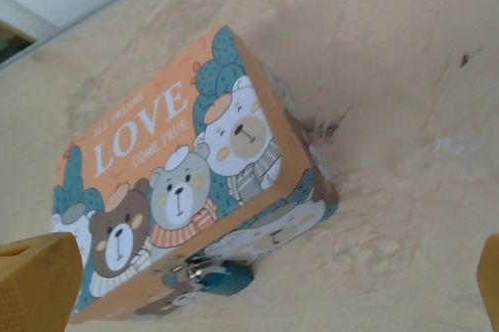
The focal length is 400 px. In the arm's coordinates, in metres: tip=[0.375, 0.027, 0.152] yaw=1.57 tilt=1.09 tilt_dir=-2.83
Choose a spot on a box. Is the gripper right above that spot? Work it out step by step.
Box: pixel (203, 166)
Spot straight below the gripper: (425, 301)
Error right in the image ≈ -0.088 m
Error up in the image ≈ 0.065 m
Image right, in the arm's axes = (cos(yaw), sin(yaw)) = (cos(1.57), sin(1.57)) = (0.001, 1.000)
Image up, in the arm's axes = (-sin(yaw), cos(yaw)) = (-1.000, 0.001)
Move = error right × image right + error up × image up = -0.088 × (0.001, 1.000) + 0.065 × (-1.000, 0.001) = (-0.065, -0.088) m
New position = tip + move = (0.375, 0.027) + (-0.065, -0.088) = (0.310, -0.061) m
Length of the move = √((-0.065)² + (-0.088)²) = 0.109 m
Lined up (within 0.02 m)? 0.109 ≥ 0.02, so no
